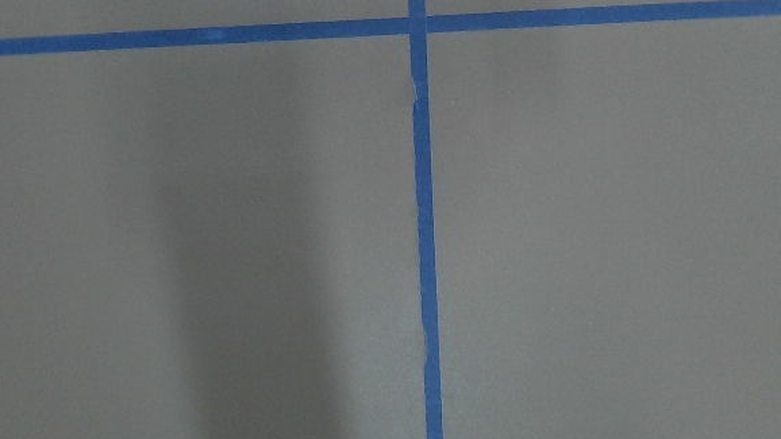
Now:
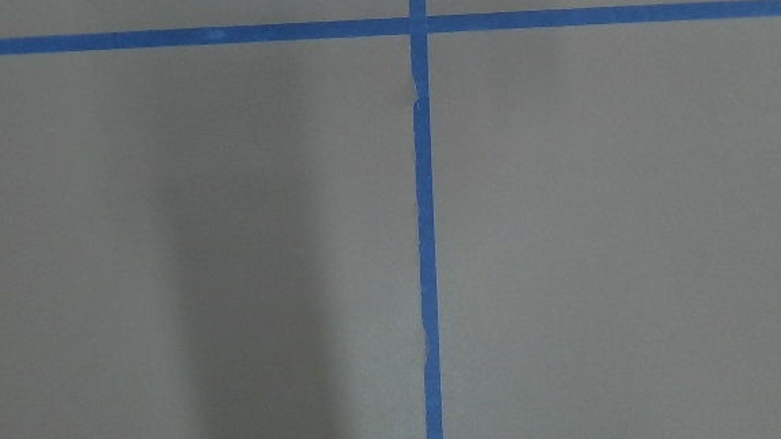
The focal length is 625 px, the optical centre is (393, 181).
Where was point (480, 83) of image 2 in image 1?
[479, 82]
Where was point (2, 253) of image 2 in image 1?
[3, 253]
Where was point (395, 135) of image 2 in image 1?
[394, 135]
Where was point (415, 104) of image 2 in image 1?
[414, 104]
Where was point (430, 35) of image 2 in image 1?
[429, 35]
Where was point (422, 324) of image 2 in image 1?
[421, 324]
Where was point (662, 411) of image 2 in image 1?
[662, 411]
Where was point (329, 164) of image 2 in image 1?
[328, 164]
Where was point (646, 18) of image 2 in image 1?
[646, 17]
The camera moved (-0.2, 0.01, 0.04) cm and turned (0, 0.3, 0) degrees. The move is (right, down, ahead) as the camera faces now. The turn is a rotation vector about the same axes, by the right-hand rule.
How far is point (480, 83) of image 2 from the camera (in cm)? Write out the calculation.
Same point in image 1: (479, 82)
Lens distortion: small
Without the rotation = (479, 82) rotated by (0, -0.3, 0) degrees = (476, 82)
Shift in x = 476 - 480 = -4 px, too small to triangulate
Depth by eye ≈ 37.5 cm
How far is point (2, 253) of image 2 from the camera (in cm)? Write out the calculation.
Same point in image 1: (3, 253)
Lens distortion: small
Without the rotation = (3, 253) rotated by (0, -0.3, 0) degrees = (-2, 253)
Shift in x = -2 - 2 = -4 px, too small to triangulate
Depth by eye ≈ 38.3 cm
